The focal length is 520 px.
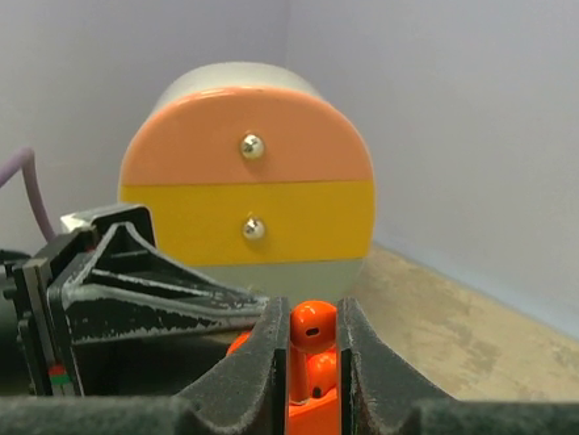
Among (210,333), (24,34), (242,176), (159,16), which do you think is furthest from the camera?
(159,16)

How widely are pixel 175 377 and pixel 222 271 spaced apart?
279mm

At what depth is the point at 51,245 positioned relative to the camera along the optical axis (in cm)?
23.4

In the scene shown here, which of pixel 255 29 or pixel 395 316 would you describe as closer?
pixel 395 316

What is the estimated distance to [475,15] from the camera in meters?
0.573

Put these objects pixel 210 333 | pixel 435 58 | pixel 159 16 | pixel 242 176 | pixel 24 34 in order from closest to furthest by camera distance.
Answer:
1. pixel 210 333
2. pixel 242 176
3. pixel 24 34
4. pixel 435 58
5. pixel 159 16

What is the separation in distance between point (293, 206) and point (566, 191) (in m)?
0.305

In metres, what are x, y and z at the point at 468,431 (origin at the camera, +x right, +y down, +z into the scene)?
(0.012, 0.014, 0.032)

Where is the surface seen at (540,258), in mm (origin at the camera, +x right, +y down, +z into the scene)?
(290, 47, 577)

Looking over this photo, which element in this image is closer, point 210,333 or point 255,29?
point 210,333

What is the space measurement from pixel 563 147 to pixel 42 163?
0.592 meters

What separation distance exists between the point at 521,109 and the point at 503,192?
3.80 inches

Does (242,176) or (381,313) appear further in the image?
(381,313)

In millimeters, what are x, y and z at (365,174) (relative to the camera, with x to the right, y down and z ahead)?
(68, -38, 463)

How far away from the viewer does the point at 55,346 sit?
0.611 feet

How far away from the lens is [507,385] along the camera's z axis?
46.9 centimetres

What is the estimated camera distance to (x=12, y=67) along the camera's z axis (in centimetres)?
58.5

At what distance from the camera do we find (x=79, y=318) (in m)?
0.182

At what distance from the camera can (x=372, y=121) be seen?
727 millimetres

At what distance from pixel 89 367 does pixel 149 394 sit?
0.024 metres

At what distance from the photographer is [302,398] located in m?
0.170

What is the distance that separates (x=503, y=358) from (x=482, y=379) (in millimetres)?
44

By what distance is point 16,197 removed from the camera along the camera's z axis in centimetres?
62.7
